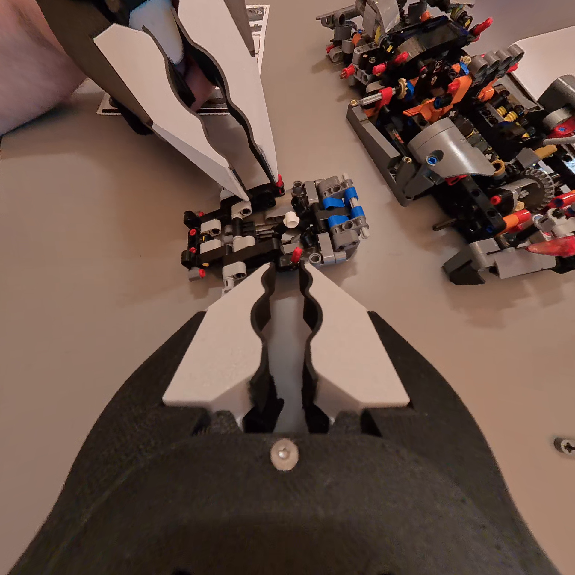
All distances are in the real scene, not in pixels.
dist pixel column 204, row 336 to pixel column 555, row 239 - 165 millimetres
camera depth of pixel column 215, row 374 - 70 millimetres
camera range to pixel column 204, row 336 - 83 millimetres
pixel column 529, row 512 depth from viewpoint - 125 millimetres
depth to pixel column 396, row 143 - 188 millimetres
